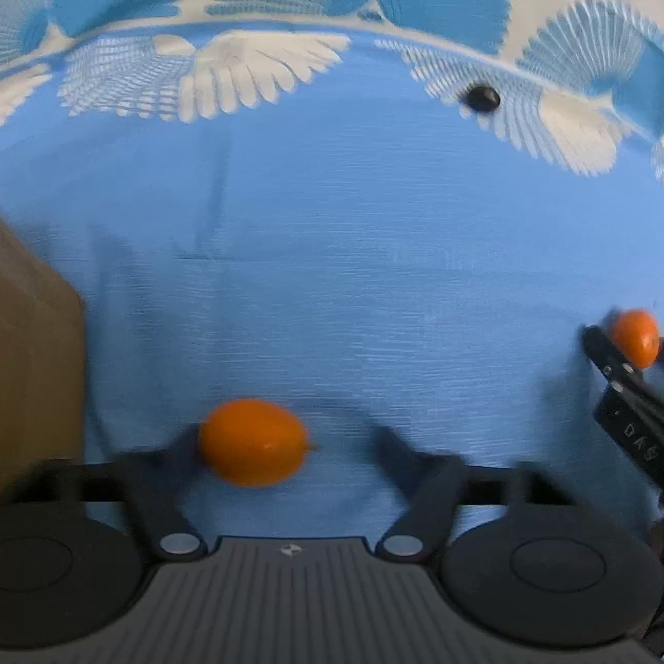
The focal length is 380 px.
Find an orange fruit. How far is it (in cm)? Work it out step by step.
Position in the image: (252, 441)
Edge pixels: (199, 443), (307, 443)
Size in pixels = 307 - 199 = 108 px
True size ~ 4.1 cm
Depth = focal length * true size / size in pixels = 380 * 4.1 / 108 = 14.4 cm
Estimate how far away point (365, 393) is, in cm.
16.3
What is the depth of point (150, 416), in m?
0.156
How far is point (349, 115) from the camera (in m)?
0.215
